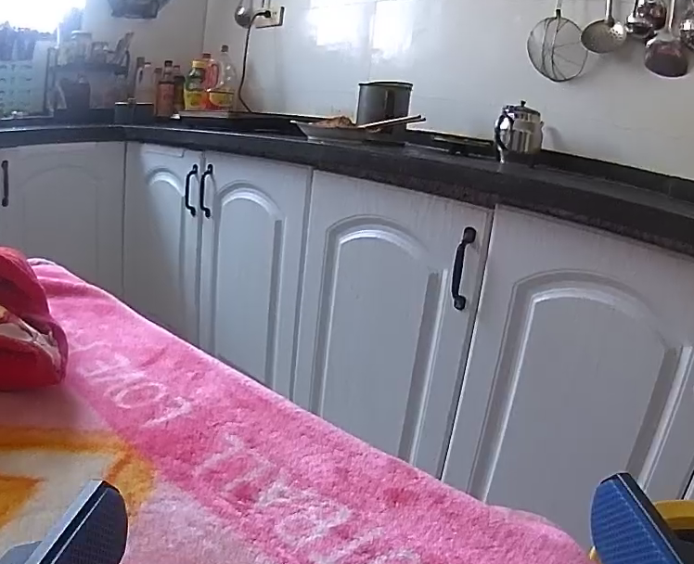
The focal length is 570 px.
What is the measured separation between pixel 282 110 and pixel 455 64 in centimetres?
72.6

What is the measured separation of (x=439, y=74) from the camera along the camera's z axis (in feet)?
4.875

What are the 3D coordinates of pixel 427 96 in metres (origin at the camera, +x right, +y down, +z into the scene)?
(0.221, -0.521, 1.525)

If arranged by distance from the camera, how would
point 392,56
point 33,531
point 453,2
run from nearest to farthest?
point 33,531
point 453,2
point 392,56

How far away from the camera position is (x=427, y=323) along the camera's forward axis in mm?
925

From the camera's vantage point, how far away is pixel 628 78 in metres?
1.129

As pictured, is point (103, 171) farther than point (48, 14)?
No

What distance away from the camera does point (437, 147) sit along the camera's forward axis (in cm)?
132.8

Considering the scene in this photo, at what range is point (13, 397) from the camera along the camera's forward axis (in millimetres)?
395

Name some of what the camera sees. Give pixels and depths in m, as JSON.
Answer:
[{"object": "pink blanket", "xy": [261, 486], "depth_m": 0.347}]

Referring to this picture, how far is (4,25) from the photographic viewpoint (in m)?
1.660

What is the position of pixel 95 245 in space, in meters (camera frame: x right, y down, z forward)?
(-0.767, -0.123, 1.626)

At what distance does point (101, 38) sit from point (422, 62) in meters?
1.263

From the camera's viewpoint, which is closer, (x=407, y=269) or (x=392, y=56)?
(x=407, y=269)

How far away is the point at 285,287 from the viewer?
3.860ft

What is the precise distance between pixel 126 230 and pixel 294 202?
0.798m

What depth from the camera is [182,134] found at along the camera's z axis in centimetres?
135.9

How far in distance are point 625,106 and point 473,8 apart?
494mm
